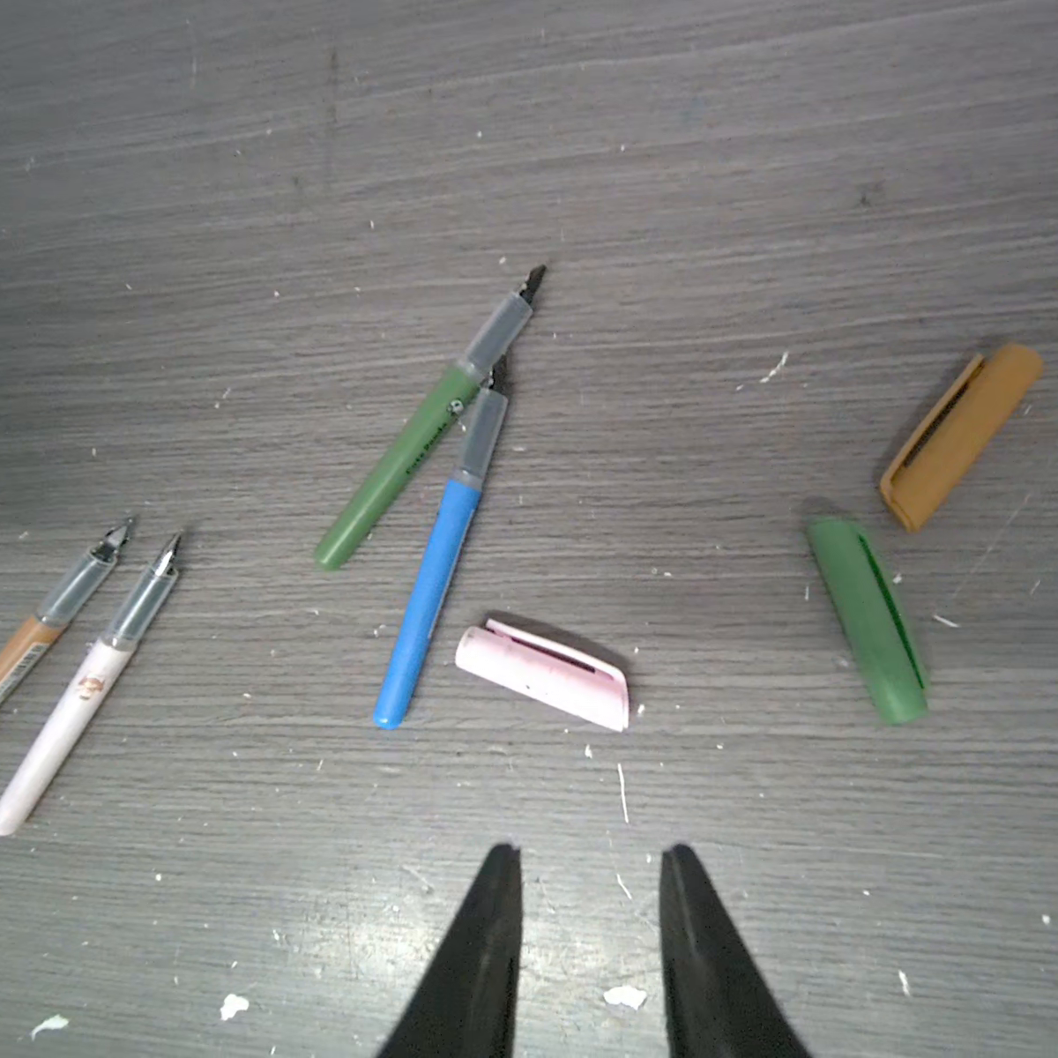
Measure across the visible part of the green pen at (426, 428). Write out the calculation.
True size ≈ 12.4 cm
Opposite edges: (322, 567), (546, 269)
Size in pixels = √((546 − 322)² + (567 − 269)²) = 373 px
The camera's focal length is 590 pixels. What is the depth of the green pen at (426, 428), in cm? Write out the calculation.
Depth = focal length × true size ÷ size in pixels = 590 × 12.4 ÷ 373 = 19.6 cm
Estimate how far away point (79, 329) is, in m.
0.242
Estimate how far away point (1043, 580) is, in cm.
17.4
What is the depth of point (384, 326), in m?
0.219
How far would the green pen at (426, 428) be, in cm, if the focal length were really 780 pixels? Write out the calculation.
Depth = focal length × true size ÷ size in pixels = 780 × 12.4 ÷ 373 = 25.9 cm
